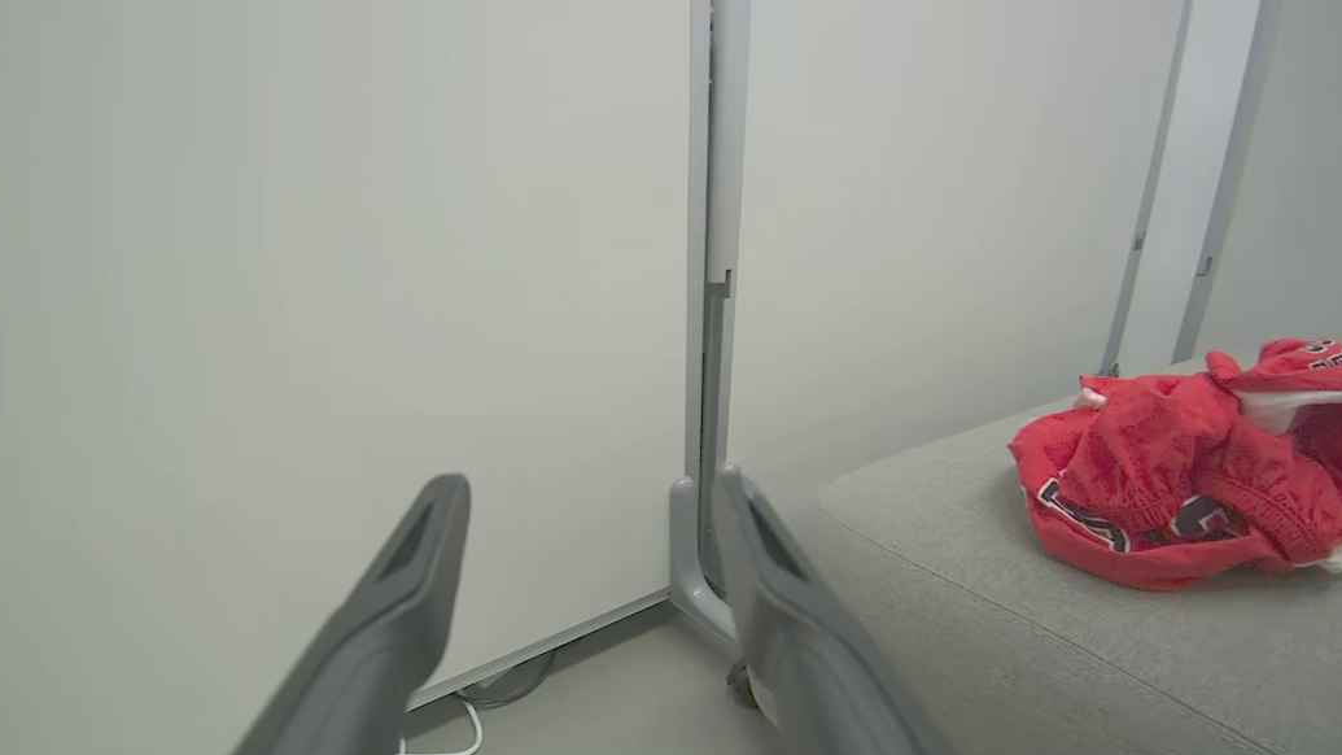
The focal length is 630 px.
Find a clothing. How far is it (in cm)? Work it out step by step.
Location: (1180, 493)
Edge pixels: (1218, 353), (1240, 565)
Size in the image = sqrt((1240 - 1218)^2 + (565 - 353)^2) = 213 px
Real size ≈ 13.1 cm
Distance = focal length * real size / size in the image = 630 * 13.1 / 213 = 38.7 cm
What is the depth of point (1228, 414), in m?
0.368
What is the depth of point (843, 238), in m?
0.851
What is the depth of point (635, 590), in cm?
86.3
